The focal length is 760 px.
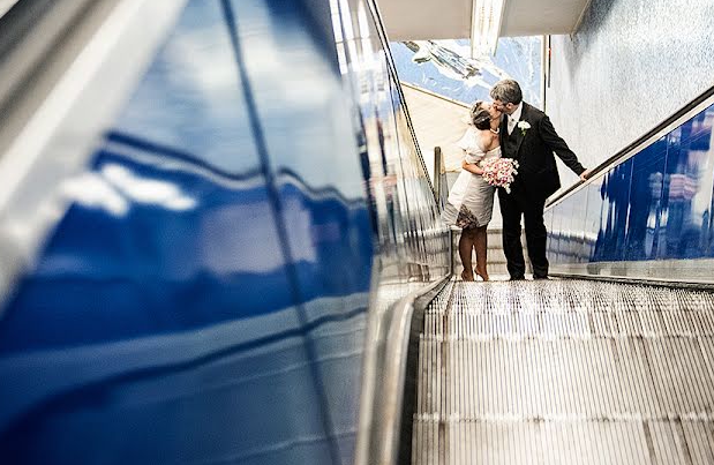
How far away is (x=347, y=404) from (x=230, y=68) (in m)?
0.79

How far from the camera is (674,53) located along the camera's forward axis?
5924mm

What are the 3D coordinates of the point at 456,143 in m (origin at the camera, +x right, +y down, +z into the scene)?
(2.51, -2.25, 19.16)

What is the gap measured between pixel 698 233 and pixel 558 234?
18.7 ft

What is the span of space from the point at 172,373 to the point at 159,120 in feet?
0.98

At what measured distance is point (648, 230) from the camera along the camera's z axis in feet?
17.2

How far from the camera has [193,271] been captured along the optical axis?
38.4 inches

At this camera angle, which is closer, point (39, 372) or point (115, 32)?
point (39, 372)

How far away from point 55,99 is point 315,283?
2.83 ft

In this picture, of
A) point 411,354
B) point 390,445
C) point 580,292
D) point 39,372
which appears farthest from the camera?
point 580,292

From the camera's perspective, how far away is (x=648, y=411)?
6.98 ft

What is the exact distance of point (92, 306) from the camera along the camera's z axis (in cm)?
74

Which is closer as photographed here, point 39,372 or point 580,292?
point 39,372

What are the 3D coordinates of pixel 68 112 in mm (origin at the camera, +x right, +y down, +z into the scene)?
(-262, -109, 691)

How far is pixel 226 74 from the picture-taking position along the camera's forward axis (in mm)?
1152

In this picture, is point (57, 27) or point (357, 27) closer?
point (57, 27)

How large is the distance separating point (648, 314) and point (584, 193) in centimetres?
518

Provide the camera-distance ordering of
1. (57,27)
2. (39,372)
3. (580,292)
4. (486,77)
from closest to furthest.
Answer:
(39,372)
(57,27)
(580,292)
(486,77)

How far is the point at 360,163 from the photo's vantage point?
7.45ft

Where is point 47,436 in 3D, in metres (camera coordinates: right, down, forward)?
(-0.27, 0.18, 0.66)

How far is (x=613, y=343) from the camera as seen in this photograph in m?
2.51

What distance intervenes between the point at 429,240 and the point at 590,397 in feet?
10.7

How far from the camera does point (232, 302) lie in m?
1.08
